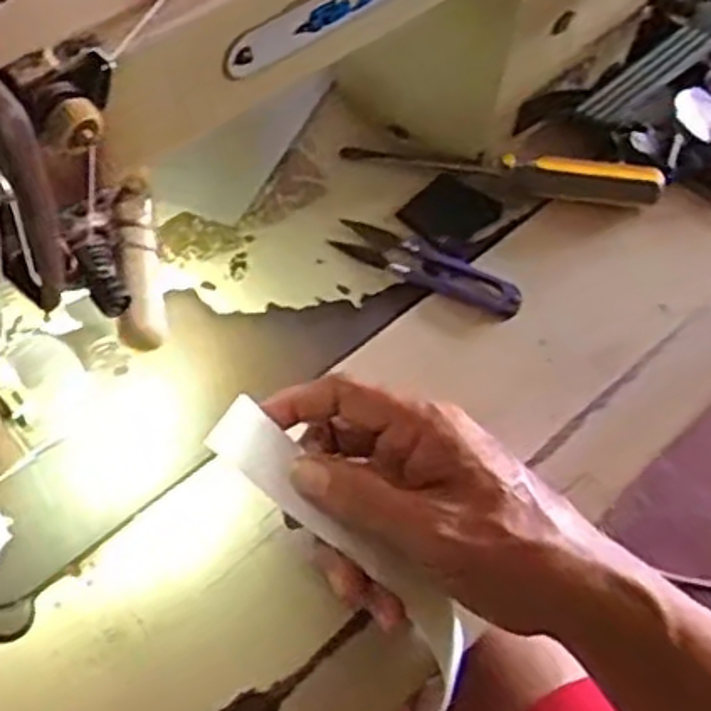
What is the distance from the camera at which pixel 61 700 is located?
0.381 m

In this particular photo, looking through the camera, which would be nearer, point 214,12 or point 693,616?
point 214,12

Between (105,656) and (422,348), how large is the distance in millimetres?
205

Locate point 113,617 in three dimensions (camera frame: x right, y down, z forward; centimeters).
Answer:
(-10.1, 10.7, 39.6)

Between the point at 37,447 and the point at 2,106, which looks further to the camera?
the point at 37,447

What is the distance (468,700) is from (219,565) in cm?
23.0

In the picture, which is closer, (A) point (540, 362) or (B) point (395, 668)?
(B) point (395, 668)

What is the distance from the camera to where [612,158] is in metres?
0.543

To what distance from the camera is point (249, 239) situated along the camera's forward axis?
49.8 cm

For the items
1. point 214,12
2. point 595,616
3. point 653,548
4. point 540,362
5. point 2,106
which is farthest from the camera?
point 653,548

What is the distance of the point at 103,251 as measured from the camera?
13.03 inches

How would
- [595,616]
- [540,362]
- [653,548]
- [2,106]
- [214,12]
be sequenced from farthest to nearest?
[653,548]
[540,362]
[595,616]
[214,12]
[2,106]

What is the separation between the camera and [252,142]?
0.532 meters

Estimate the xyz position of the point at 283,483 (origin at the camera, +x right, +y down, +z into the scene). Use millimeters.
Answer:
(-30, 51, 390)

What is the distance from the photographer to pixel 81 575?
40.3cm

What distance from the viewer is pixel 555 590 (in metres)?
0.374

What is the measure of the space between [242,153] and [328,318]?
116 mm

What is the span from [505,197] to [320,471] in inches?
8.50

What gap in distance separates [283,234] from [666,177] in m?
0.211

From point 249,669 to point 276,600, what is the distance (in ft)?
0.095

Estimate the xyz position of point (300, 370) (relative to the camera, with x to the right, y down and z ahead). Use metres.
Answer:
(-0.028, 0.007, 0.469)

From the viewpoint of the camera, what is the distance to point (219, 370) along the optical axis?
46.3 cm

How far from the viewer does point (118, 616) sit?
15.62 inches
